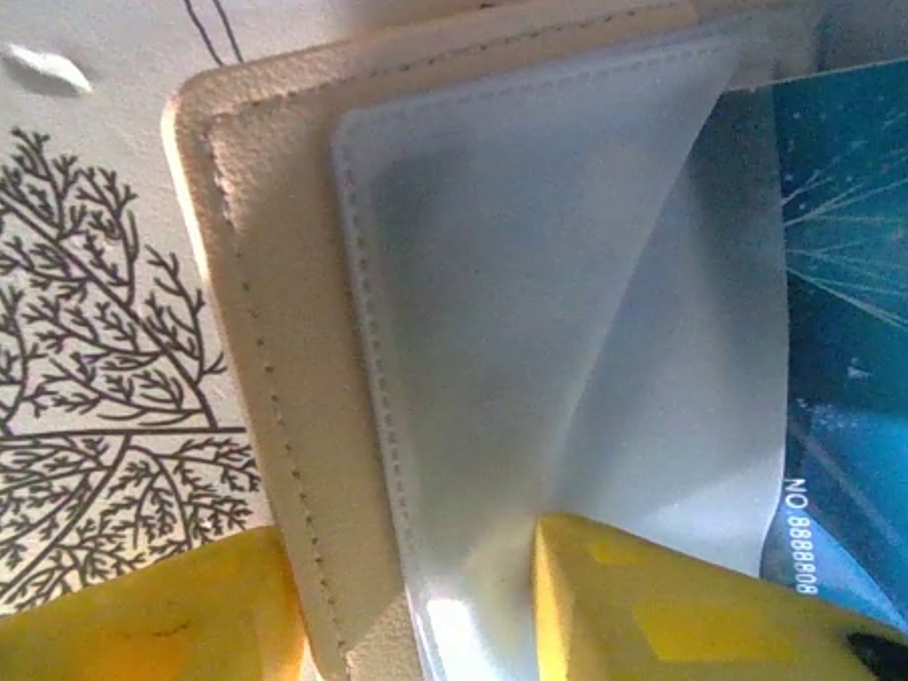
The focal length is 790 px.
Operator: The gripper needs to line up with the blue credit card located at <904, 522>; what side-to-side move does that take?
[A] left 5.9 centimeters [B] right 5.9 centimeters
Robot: [B]
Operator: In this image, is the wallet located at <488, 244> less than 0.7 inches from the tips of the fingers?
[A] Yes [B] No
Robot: [B]
